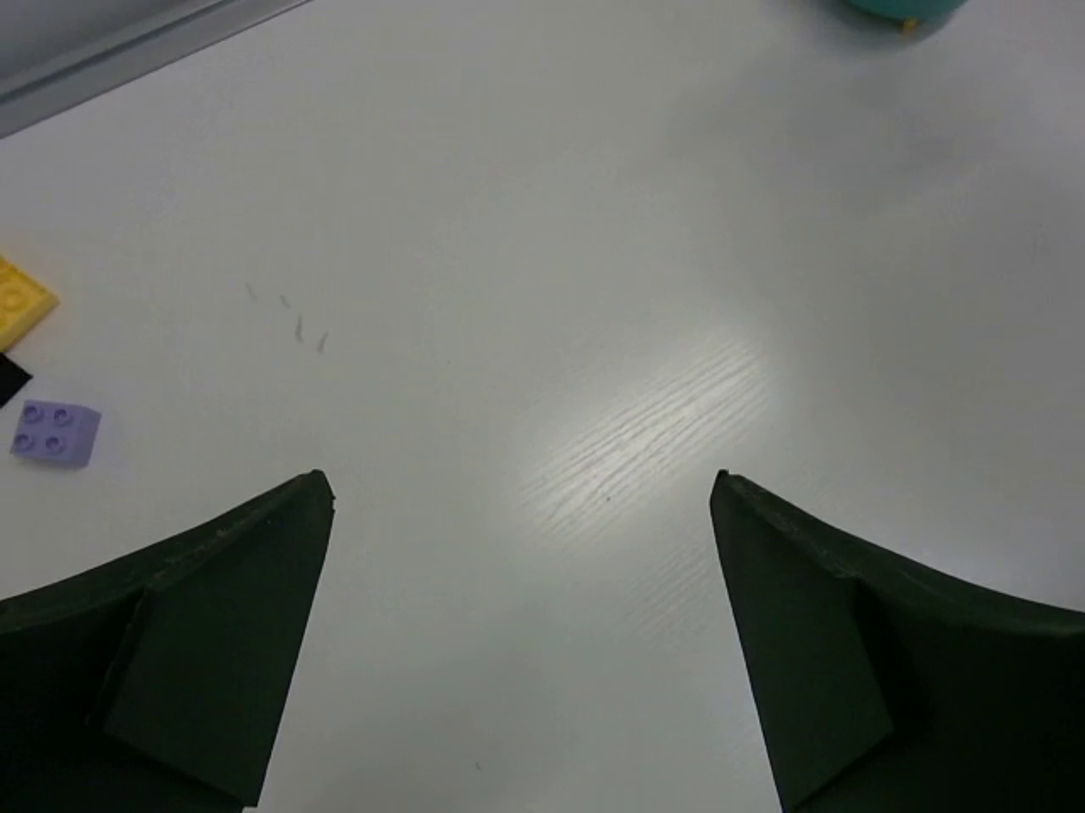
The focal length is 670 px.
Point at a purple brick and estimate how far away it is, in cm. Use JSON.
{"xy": [55, 429], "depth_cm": 36.3}
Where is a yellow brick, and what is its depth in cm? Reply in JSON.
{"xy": [19, 302], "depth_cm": 38.7}
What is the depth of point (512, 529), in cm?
39.1
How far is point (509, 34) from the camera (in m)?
0.477
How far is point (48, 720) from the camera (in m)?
0.066
